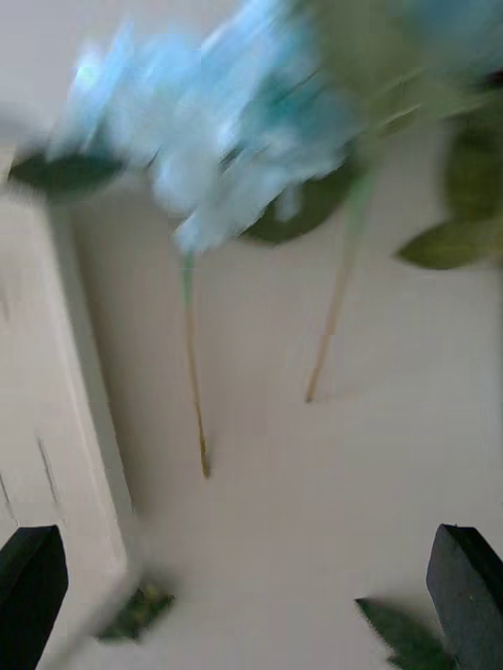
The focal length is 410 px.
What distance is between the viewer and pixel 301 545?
34.8 cm

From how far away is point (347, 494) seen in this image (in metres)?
0.334

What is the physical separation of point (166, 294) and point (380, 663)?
374 millimetres

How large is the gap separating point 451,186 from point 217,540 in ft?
1.101

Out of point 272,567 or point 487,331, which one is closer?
point 487,331

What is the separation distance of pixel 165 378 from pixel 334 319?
0.142 metres

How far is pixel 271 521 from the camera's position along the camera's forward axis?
0.346 m

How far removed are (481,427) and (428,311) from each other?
0.100m

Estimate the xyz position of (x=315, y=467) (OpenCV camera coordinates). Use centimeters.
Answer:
(5.4, 10.7, 33.2)

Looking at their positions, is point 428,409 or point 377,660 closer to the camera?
point 428,409

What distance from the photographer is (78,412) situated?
306mm

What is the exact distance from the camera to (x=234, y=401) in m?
0.330

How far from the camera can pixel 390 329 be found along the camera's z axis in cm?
30.5

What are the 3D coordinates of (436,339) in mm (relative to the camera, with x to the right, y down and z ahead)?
(138, 3, 302)

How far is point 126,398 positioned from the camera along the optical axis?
1.116 feet

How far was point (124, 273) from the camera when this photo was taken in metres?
0.320

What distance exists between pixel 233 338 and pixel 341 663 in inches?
12.29

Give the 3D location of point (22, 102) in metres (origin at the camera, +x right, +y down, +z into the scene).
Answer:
(-0.170, -0.175, 0.304)

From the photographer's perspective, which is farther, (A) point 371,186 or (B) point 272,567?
(B) point 272,567

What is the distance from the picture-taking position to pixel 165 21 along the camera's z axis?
0.283 m

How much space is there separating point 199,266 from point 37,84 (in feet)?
0.590
